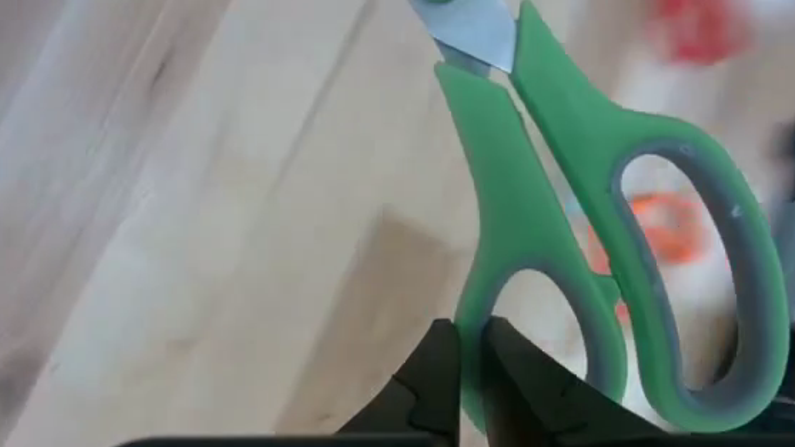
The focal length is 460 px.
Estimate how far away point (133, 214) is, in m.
0.17
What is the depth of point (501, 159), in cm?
9.3
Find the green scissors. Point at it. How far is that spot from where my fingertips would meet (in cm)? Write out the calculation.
Where the fingertips would meet: pixel (474, 339), depth ~ 11.0 cm
Green scissors: pixel (597, 133), depth ~ 9.2 cm
Forward = object depth - fingertip depth = 9.2 - 11.0 = -1.8 cm
Right of the fingertips ~ 2.3 cm
Down from the fingertips ~ -4.4 cm
Straight-line distance = sqrt(forward**2 + right**2 + down**2) = sqrt((-1.8)**2 + 2.3**2 + (-4.4)**2) = 5.3 cm
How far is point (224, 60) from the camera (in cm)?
17.9
